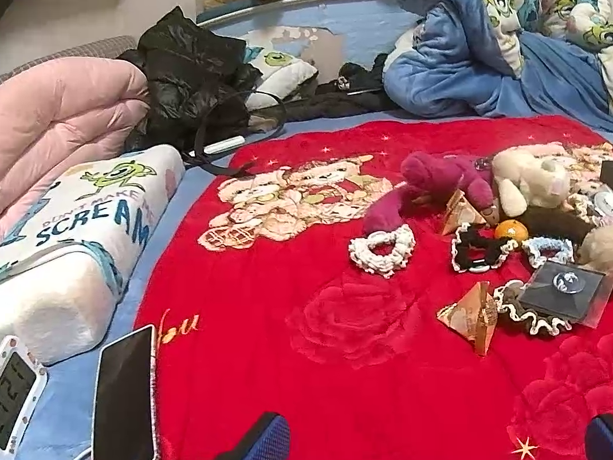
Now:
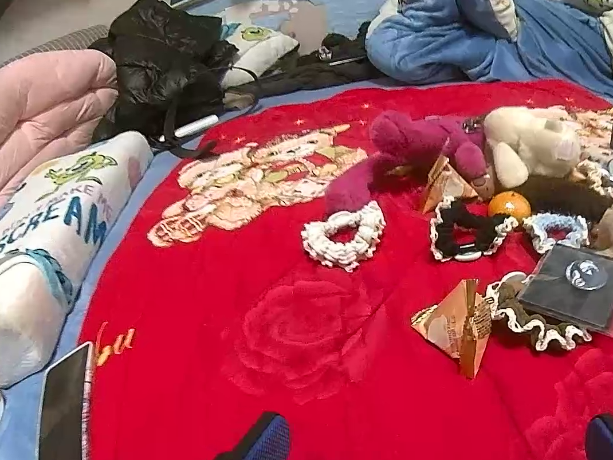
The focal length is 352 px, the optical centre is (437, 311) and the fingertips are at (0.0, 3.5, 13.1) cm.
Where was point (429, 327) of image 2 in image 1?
[451, 318]
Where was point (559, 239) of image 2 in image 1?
[550, 257]
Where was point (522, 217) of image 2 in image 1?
[521, 240]
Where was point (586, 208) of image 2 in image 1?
[573, 233]
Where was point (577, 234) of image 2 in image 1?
[564, 253]
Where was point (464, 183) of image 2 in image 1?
[475, 212]
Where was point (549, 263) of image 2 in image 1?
[541, 275]
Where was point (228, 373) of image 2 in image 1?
[295, 347]
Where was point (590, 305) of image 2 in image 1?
[571, 304]
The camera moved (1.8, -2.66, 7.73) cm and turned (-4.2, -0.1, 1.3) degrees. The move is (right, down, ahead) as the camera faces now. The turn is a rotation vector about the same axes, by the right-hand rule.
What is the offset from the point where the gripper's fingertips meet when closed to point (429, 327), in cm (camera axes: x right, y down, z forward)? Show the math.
Match in image 1: (451, 318)
Lens distortion: small
Without the rotation = (451, 318) rotated by (4.2, 0.1, -1.3) degrees = (451, 292)
Shift in y = 292 - 327 = -35 px
Pixels from centre = 292 - 311 = -19 px
Depth = (focal length * move down - pixels from centre * move ahead) / shift = (352 * (-2.66) - (-19) * 7.73) / (-35) = (-936.32 - (-146.87)) / (-35) = -789.45 / (-35) = 22.6 cm
Right of the camera = (x - centre x) * depth / focal length = (429 - 437) * 22.6 / 352 = -0.5 cm
Down from the camera = (y - centre y) * depth / focal length = (327 - 311) * 22.6 / 352 = 1.0 cm
From the fingertips = (right, down, depth) - fingertips = (-0.5, 1.0, 22.6) - (0.0, 3.5, 13.1) = (-0.5, -2.5, 9.5) cm
Between the fingers? no
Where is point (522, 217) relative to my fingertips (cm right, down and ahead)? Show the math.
Match in image 1: (521, 240)
Lens distortion: small
Without the rotation = (521, 240) rotated by (4.2, 0.1, -1.3) degrees = (521, 211)
Shift in y = 211 - 217 = -6 px, too small to triangulate
Depth ≈ 29.7 cm
Right of the camera ≈ 7.5 cm
Down from the camera ≈ -8.3 cm
From the fingertips = (right, down, depth) - fingertips = (7.5, -8.3, 29.7) - (0.0, 3.5, 13.1) = (7.5, -11.8, 16.6) cm
Between the fingers? no
